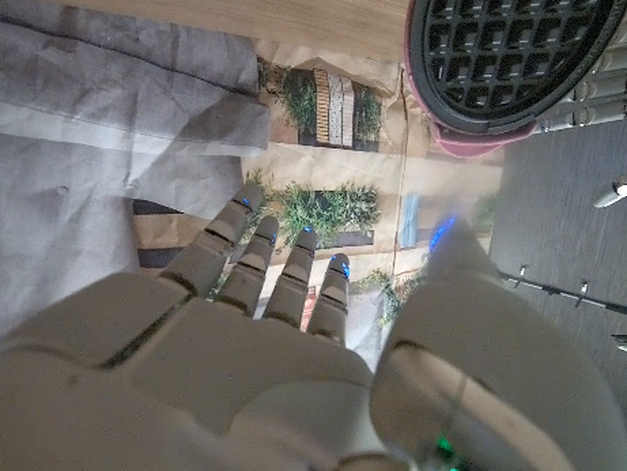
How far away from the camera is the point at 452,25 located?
0.182m

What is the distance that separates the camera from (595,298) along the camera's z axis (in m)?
1.746

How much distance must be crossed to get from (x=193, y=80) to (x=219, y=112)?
5.3 centimetres

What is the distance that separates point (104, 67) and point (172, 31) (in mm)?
103

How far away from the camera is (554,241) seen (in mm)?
1856

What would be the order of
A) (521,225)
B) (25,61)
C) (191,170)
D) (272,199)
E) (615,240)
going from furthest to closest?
(521,225) > (615,240) > (272,199) > (191,170) > (25,61)

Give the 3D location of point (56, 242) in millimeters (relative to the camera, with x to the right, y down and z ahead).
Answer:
(-348, 10, 399)

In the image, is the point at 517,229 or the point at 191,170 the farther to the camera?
the point at 517,229

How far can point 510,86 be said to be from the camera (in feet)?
0.656

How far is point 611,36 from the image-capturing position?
0.614ft

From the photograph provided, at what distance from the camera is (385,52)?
1.935 feet

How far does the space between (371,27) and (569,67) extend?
1.162 feet

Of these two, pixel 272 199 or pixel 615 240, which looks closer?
pixel 272 199

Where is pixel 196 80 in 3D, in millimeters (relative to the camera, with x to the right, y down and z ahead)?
(-180, -217, 466)

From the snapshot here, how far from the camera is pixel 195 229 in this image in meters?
0.486

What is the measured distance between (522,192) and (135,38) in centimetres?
217.4

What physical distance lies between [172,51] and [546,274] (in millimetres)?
2229

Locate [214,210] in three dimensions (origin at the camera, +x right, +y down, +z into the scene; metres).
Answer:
(-0.162, -0.037, 0.489)

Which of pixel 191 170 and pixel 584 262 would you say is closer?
pixel 191 170

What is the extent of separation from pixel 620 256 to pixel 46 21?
234.7cm

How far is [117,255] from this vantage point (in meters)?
0.452

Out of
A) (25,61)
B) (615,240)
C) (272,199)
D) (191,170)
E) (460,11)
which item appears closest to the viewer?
(460,11)

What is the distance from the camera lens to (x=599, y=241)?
171.0cm
